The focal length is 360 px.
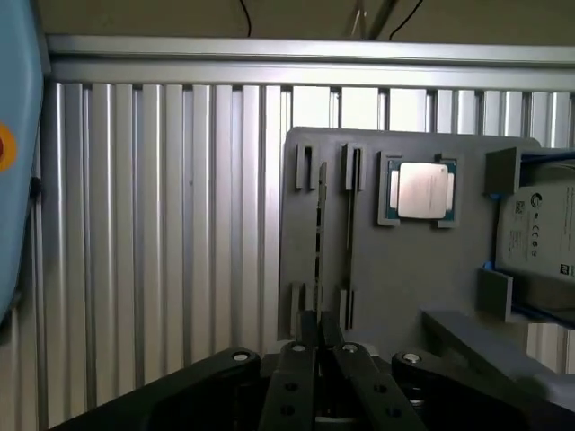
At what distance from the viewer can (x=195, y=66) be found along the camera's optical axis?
0.284 meters

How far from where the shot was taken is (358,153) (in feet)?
0.854

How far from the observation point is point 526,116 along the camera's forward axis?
0.294 meters

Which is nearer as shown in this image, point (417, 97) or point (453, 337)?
point (453, 337)

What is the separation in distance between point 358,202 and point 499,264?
4.73 inches

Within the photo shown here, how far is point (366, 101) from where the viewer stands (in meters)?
0.287

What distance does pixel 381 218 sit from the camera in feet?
0.895

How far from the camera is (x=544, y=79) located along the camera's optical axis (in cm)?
29.1

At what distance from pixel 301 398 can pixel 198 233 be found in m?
0.224

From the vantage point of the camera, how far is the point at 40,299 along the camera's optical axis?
28.7 centimetres

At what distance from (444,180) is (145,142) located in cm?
23.7

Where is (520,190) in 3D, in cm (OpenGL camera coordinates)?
(17.0, 2.1, -25.4)

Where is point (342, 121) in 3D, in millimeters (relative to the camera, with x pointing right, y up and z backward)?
(46, 80, -287)

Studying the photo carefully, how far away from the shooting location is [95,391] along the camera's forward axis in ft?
0.959

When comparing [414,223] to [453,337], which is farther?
[414,223]

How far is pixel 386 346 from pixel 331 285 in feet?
0.223
